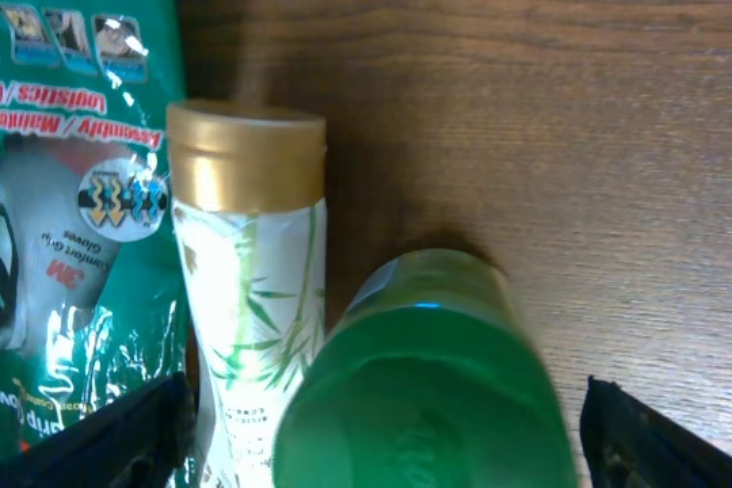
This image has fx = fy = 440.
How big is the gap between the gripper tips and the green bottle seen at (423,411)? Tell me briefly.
Around 14 mm to the green bottle seen at (423,411).
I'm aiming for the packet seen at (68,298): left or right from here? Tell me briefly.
Hmm, left.
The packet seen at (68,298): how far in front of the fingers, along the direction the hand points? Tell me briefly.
72 mm forward.
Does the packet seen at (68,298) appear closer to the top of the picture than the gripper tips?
Yes.
